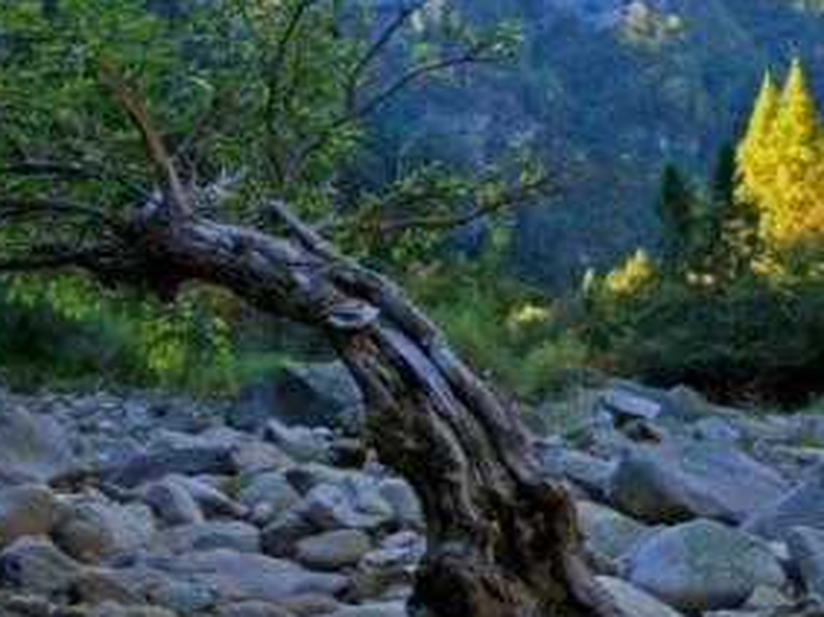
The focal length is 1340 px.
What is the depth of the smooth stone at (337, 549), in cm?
507.4
